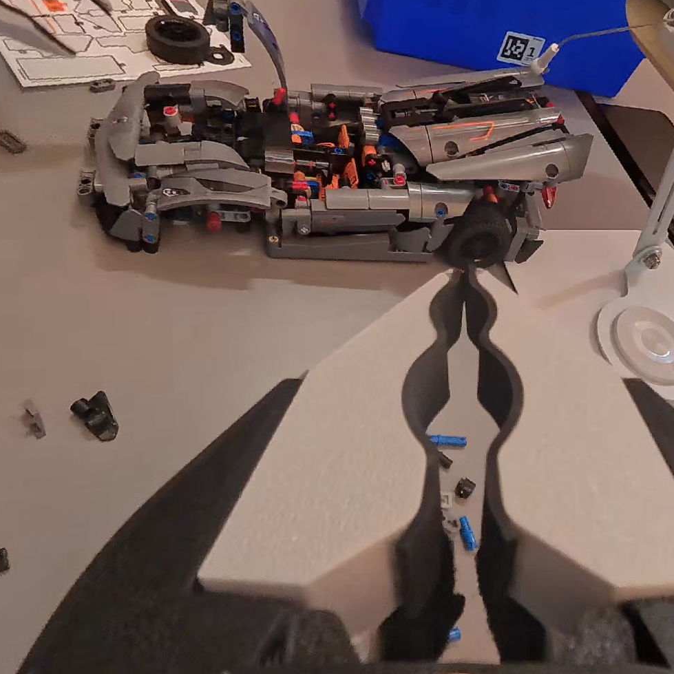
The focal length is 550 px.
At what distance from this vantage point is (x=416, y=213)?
1.072 feet

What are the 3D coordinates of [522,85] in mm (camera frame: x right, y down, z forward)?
(123, -163, 337)

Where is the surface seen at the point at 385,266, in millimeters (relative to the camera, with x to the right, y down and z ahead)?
(37, -46, 361)

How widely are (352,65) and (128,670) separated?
502mm

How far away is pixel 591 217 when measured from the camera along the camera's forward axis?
0.423 metres

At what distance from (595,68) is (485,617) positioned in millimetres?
520

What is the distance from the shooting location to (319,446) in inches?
3.33

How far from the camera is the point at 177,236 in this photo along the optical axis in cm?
35.2

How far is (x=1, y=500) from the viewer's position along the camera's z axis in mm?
262

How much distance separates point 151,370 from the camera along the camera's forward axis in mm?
301

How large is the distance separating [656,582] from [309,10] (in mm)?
574

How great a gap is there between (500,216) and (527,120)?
2.36 inches

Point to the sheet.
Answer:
(90, 9)

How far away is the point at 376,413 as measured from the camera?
0.089m

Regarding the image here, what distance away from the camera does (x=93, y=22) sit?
0.453m
